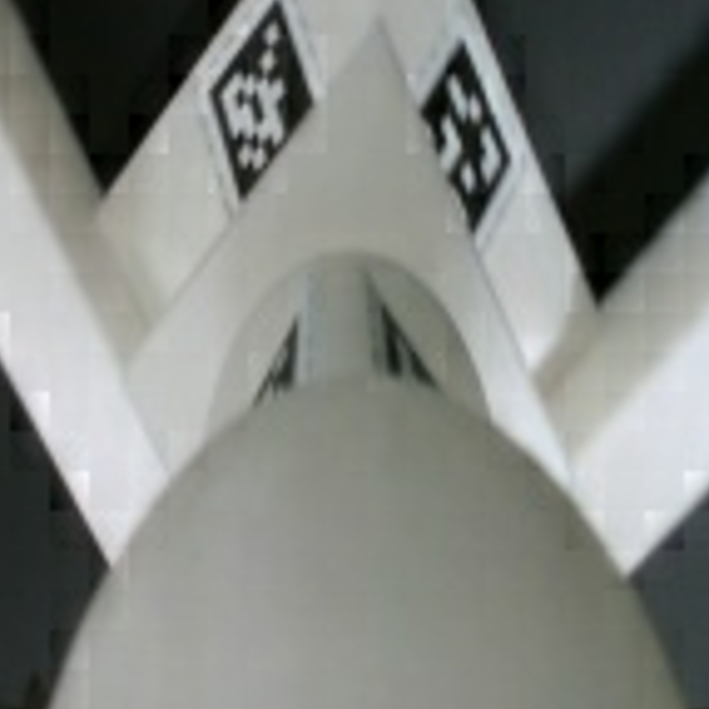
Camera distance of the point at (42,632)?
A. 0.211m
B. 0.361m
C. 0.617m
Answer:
A. 0.211m
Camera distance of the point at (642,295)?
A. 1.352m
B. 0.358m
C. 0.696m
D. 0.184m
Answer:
D. 0.184m
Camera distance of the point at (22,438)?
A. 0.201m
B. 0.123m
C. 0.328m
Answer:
A. 0.201m
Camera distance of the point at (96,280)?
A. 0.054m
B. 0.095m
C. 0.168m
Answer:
C. 0.168m
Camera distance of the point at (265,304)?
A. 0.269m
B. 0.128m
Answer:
B. 0.128m
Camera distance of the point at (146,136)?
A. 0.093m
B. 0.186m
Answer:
B. 0.186m
